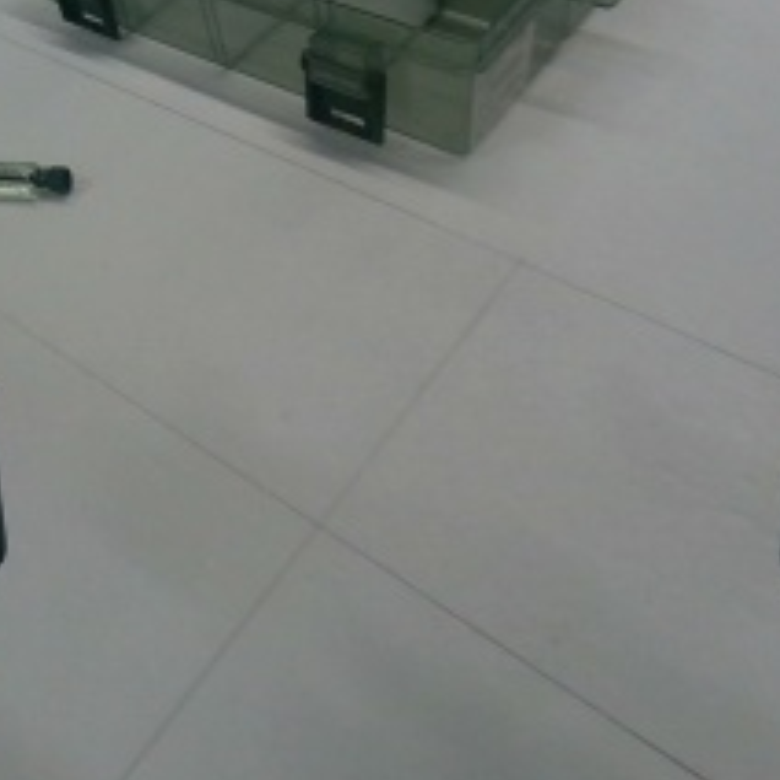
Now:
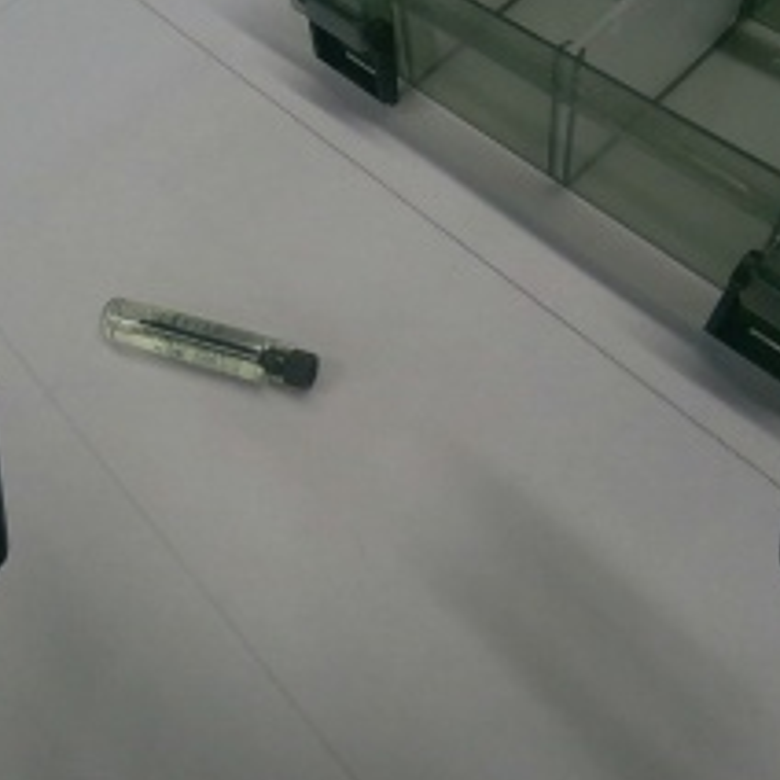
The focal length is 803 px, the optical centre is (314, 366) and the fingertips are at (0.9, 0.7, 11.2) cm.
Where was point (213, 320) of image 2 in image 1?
out of view
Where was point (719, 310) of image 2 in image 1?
[310, 102]
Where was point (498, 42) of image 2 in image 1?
out of view
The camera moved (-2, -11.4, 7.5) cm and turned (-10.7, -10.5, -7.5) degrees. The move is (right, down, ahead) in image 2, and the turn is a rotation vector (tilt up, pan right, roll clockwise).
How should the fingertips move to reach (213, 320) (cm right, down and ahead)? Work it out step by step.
Same point in image 1: out of view, so can't triangulate
Estimated depth ≈ 18.8 cm
Right of the camera = (x - centre x) · depth / focal length = (213 - 314) · 18.8 / 803 = -2.4 cm
Down from the camera = (y - centre y) · depth / focal length = (320 - 366) · 18.8 / 803 = -1.1 cm
Offset = (right, down, depth) - fingertips = (-2.4, -1.1, 18.8) - (0.9, 0.7, 11.2) = (-3.3, -1.8, 7.6) cm
Would closing now pinch that exact spot? no
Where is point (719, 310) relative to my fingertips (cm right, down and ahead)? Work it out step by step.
Same point in image 1: (310, 102)
Lens distortion: small
With the camera's turn undone = (310, 102) rotated by (10.7, 10.5, 7.5) degrees = (514, -73)
Parallax in y = -73 - 310 = -383 px
Pixels from centre = -73 - 366 = -439 px
Depth = (focal length · move down - pixels from centre · move ahead) / parallax = (803 · (-11.4) - (-439) · 7.5) / (-383) = (-9154.2 - (-3292.5)) / (-383) = -5861.7 / (-383) = 15.3 cm
Right of the camera = (x - centre x) · depth / focal length = (719 - 314) · 15.3 / 803 = 7.7 cm
Down from the camera = (y - centre y) · depth / focal length = (310 - 366) · 15.3 / 803 = -1.1 cm
Offset = (right, down, depth) - fingertips = (7.7, -1.1, 15.3) - (0.9, 0.7, 11.2) = (6.8, -1.8, 4.1) cm
Would closing now pinch that exact spot? no
